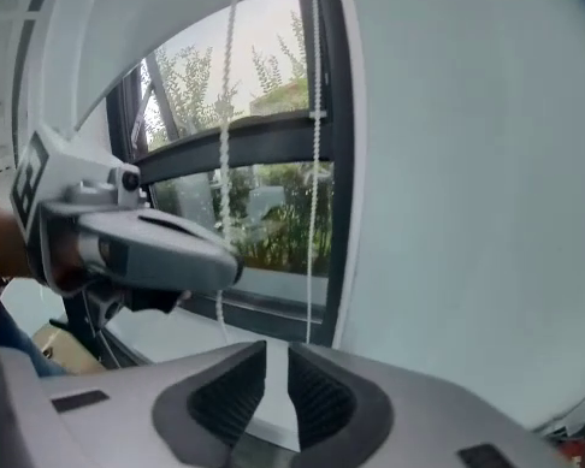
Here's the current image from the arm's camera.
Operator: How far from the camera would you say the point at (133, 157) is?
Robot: 20.2 in
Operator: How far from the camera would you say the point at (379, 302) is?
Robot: 5.0 in
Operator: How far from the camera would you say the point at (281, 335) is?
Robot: 23.6 in
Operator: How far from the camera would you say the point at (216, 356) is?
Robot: 2.8 in
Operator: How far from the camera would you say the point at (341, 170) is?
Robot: 12.3 in
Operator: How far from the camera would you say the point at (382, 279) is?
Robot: 4.7 in
